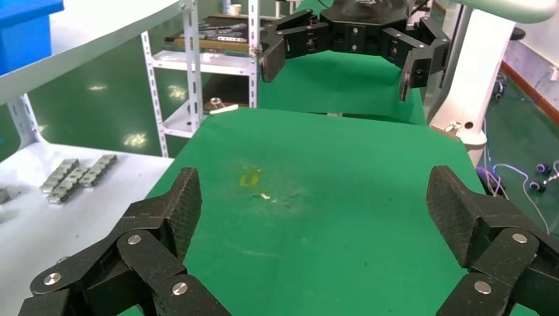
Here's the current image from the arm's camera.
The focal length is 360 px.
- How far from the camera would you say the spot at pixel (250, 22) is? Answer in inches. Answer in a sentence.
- Along the camera's viewing axis, the spot at pixel (250, 22) is 53.2 inches out.
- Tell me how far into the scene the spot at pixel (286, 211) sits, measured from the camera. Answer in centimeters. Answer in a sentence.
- The distance from the camera to the spot at pixel (286, 211) is 59.1 centimeters.
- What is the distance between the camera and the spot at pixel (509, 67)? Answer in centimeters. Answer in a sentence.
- The camera sees the spot at pixel (509, 67) at a depth of 354.7 centimeters.
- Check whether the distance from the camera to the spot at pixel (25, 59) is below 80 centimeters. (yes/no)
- yes
